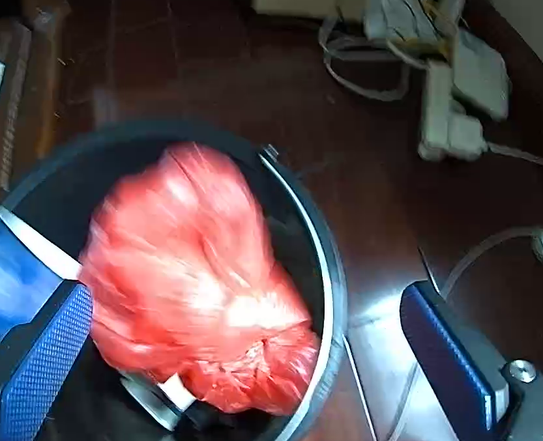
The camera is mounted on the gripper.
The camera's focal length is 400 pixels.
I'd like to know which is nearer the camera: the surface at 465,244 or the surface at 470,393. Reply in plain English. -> In the comparison between the surface at 465,244 and the surface at 470,393, the closer to the camera is the surface at 470,393.
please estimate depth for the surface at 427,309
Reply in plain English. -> The surface at 427,309 appears at a camera distance of 98 mm.
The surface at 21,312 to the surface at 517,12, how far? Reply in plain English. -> The distance separating the surface at 21,312 and the surface at 517,12 is roughly 774 mm.
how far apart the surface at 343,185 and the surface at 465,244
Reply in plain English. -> A straight line from the surface at 343,185 to the surface at 465,244 would be 175 mm long.
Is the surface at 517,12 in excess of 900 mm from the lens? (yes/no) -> No.
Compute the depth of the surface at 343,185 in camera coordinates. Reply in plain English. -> Measured from the camera, the surface at 343,185 is 503 mm away.
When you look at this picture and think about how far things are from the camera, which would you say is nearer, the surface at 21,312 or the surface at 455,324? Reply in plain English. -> Of the surface at 21,312 and the surface at 455,324, nearest the camera position is the surface at 455,324.
